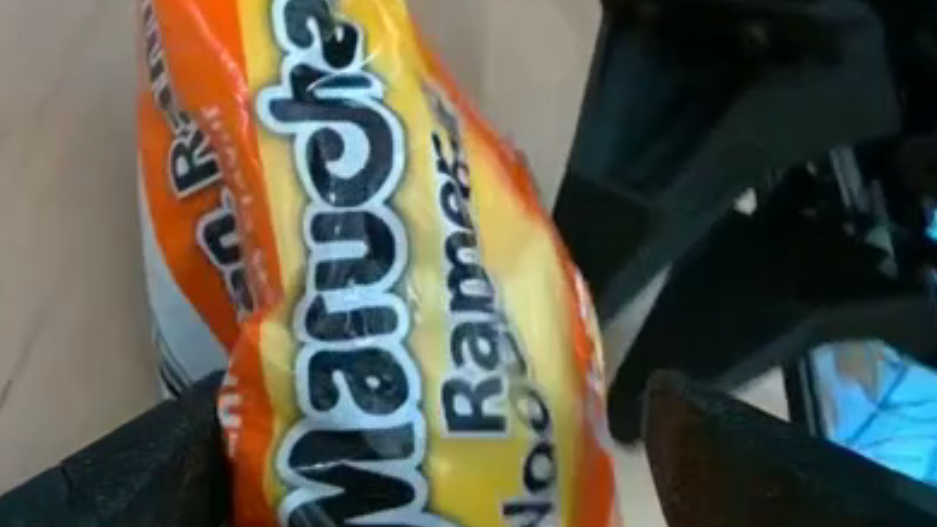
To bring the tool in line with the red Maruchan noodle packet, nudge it left.
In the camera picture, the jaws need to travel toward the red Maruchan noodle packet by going up.
